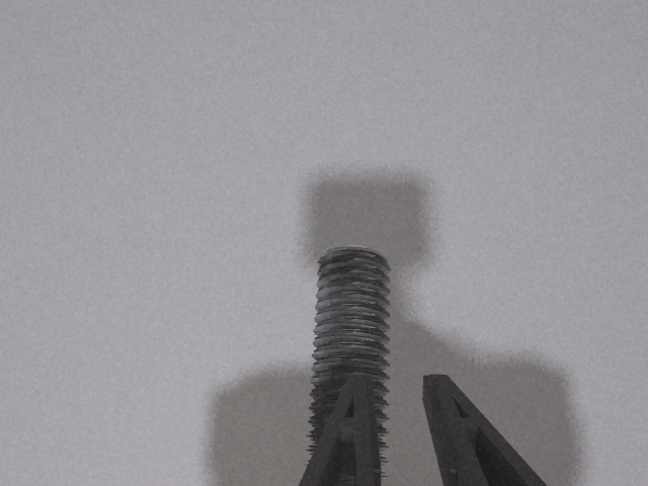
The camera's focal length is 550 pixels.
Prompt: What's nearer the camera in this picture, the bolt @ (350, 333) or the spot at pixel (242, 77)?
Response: The bolt @ (350, 333)

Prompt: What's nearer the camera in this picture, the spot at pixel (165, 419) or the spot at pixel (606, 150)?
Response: The spot at pixel (165, 419)

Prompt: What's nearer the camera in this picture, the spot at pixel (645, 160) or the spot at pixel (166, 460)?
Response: The spot at pixel (166, 460)

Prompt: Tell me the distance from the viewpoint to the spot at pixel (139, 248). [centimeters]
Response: Approx. 16.7 cm

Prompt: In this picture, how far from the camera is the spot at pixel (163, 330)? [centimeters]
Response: Approx. 15.8 cm

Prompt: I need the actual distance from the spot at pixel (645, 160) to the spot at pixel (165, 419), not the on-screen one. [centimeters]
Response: Approx. 19.5 cm

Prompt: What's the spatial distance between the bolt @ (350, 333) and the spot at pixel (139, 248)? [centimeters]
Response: Approx. 7.5 cm

